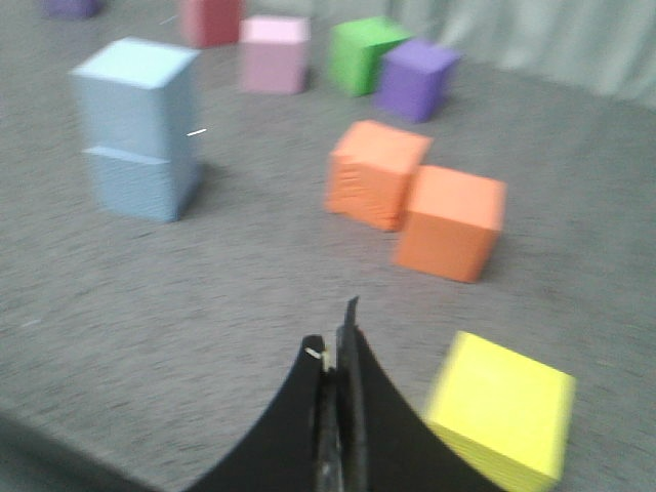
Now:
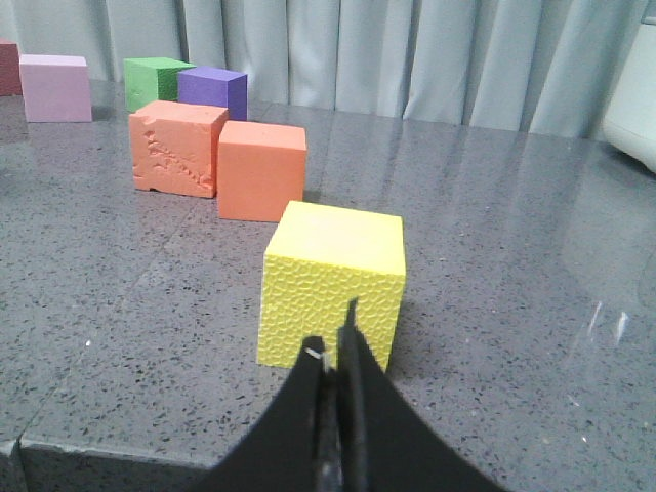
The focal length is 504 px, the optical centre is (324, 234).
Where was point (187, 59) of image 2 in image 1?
[395, 5]
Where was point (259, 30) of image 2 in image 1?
out of view
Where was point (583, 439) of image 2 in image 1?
out of view
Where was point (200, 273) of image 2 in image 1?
[369, 342]
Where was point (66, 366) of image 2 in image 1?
hidden
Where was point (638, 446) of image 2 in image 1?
out of view
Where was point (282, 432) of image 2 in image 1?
on the gripper
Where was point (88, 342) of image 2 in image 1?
hidden
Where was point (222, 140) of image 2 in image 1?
[412, 208]
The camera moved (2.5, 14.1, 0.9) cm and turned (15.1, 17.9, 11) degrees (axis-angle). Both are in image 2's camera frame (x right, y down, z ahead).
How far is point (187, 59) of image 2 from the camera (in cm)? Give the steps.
Same point in image 1: (395, 5)
Lens distortion: small
With the camera's turn undone = (395, 5) rotated by (-15.1, -17.9, -11) degrees = (207, 155)
Parallax in y = 155 - 59 = 96 px
Pixels from centre = 155 - 234 = -79 px
Depth = (focal length · move down - pixels from centre · move ahead) / parallax = (504 · 14.1 - (-79) · 0.9) / 96 = (7106.4 - (-71.1)) / 96 = 7177.5 / 96 = 74.8 cm
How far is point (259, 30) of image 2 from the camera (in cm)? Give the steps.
Same point in image 1: out of view, so can't triangulate
Depth by eye ≈ 70.9 cm
